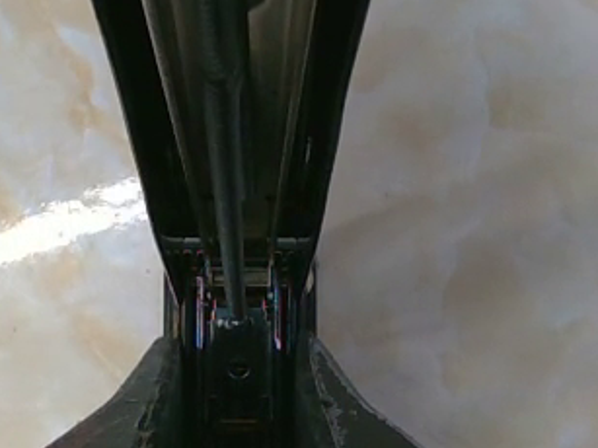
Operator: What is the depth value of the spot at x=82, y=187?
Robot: 0.166 m
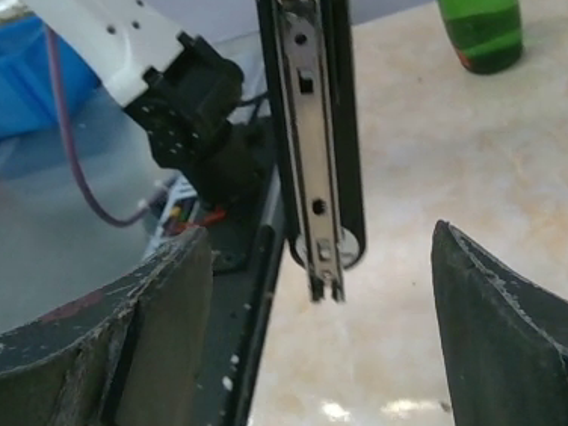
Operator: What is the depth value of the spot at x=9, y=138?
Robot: 0.902 m
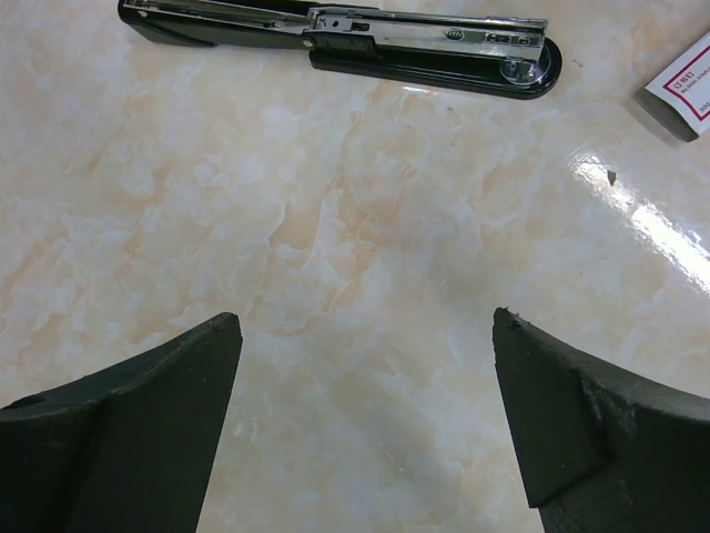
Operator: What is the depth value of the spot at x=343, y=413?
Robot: 0.264 m
